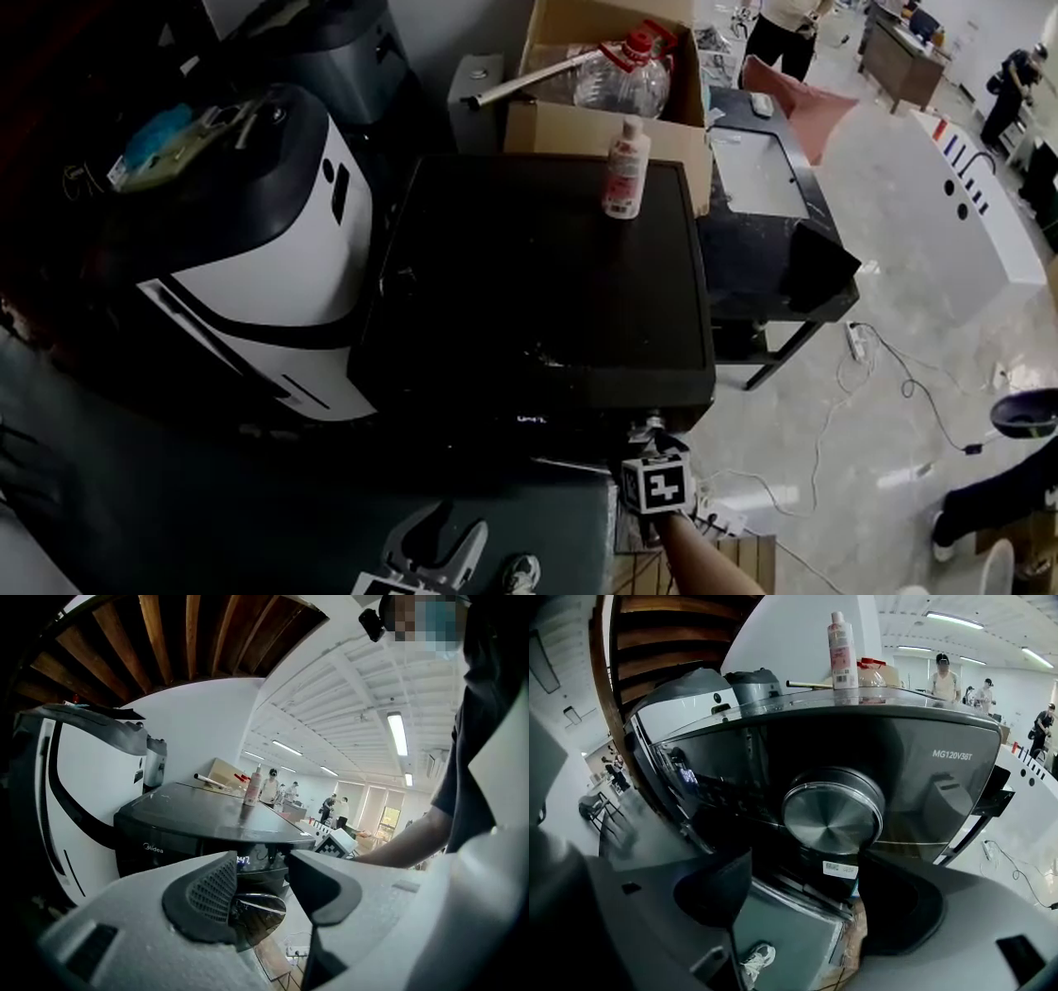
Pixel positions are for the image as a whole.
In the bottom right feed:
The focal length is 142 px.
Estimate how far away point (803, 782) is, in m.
0.079
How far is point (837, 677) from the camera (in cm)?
32.9
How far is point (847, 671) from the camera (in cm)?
30.7
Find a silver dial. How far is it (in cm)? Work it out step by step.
Location: (832, 811)
Edge pixels: (782, 806), (881, 815)
Apparent size = sqrt((881 - 782)**2 + (815 - 806)**2) = 99 px
Actual size ~ 5.8 cm
Distance = focal length * actual size / apparent size = 142 * 5.8 / 99 = 8.3 cm
